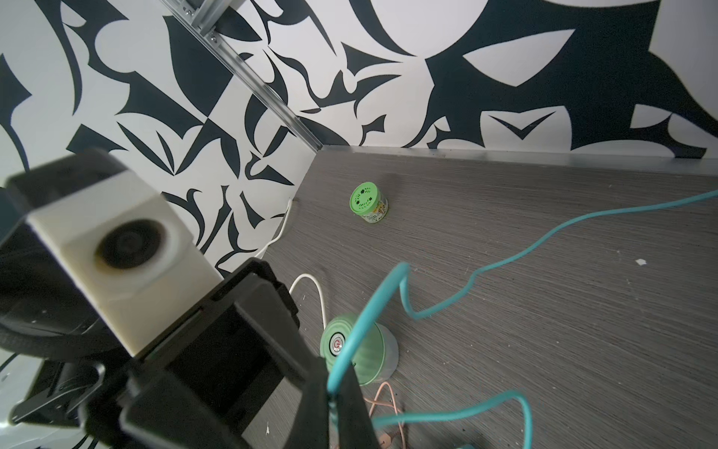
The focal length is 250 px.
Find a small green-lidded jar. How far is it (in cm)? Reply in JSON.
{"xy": [367, 201], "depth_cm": 50.3}
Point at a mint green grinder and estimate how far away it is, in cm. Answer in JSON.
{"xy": [375, 360], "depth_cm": 33.5}
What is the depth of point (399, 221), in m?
0.50
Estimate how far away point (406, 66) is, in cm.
40.7
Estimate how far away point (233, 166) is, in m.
0.71
